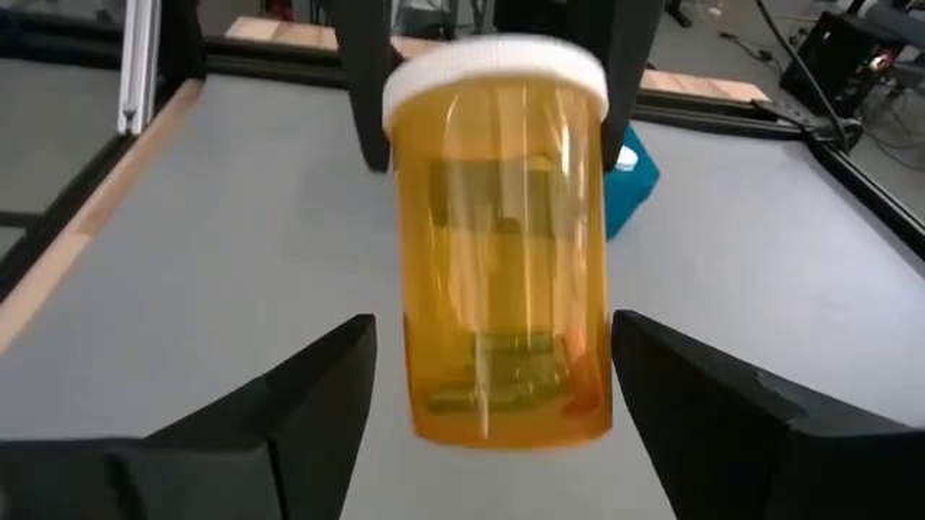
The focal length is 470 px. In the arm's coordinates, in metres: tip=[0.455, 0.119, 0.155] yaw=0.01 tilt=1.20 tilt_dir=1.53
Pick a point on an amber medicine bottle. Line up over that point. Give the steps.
Amber medicine bottle: pixel (499, 247)
Where the gripper would land: (505, 337)
Offset right in the image ≈ -0.008 m
Offset up in the image ≈ -0.007 m, ignoring height (the point only appears above the landing spot because of the viewpoint)
Image right, in the arm's axes = (cos(yaw), sin(yaw)) = (cos(0.01), sin(0.01)) = (1.000, 0.010)
Image up, in the arm's axes = (-sin(yaw), cos(yaw)) = (-0.010, 1.000)
Move = offset right × image right + offset up × image up = -0.008 × (1.000, 0.010) + (-0.007) × (-0.010, 1.000) = (-0.008, -0.007) m
Target = tip + move = (0.455, 0.119) + (-0.008, -0.007) = (0.447, 0.112) m
Distance to move = √((-0.008)² + (-0.007)²) = 0.011 m
Already lined up (within 0.02 m)? 0.011 < 0.02, so yes
